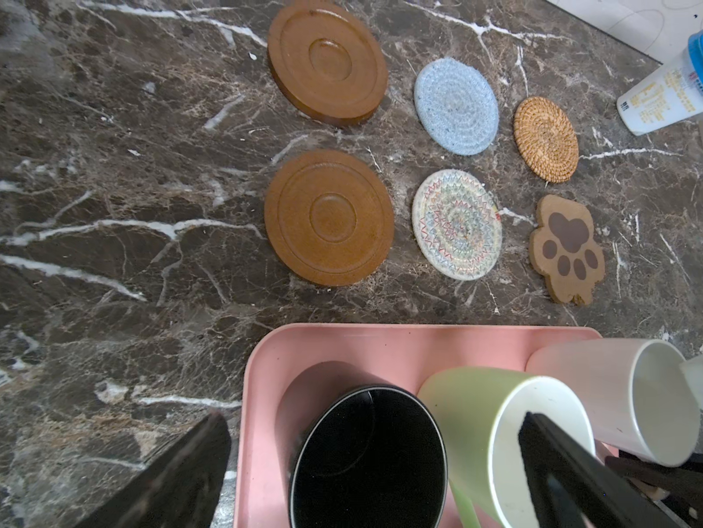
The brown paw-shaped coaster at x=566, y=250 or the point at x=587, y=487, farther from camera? brown paw-shaped coaster at x=566, y=250
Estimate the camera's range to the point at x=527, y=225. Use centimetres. 32.4
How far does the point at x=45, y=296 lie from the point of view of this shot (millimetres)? 197
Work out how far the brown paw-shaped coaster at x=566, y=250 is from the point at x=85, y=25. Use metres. 0.475
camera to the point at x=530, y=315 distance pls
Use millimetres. 304
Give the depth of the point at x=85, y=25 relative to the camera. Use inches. 9.0
